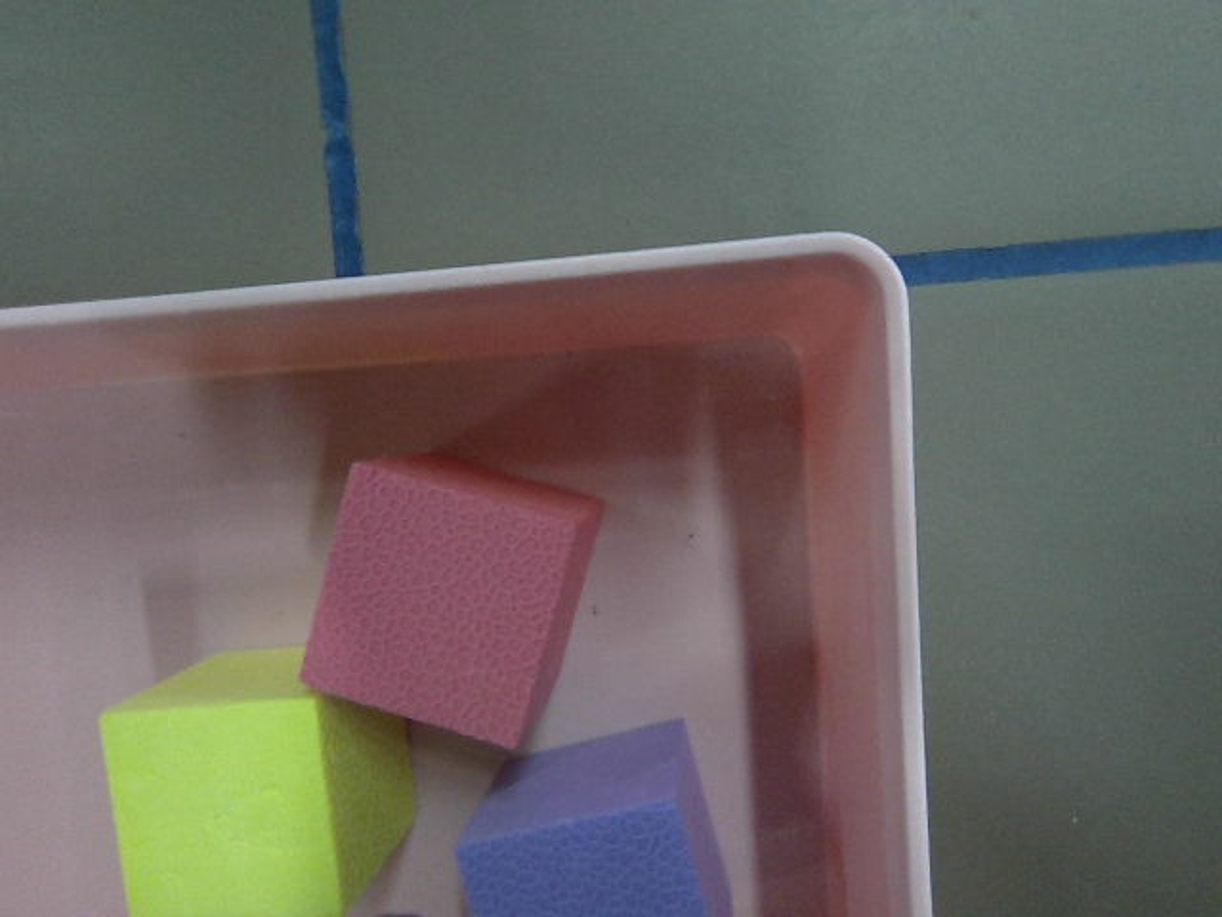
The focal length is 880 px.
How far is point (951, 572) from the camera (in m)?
0.28
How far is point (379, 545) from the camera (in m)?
0.23
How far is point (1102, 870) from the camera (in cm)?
27.5
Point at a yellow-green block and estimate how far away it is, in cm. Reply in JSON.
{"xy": [260, 791], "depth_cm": 24.0}
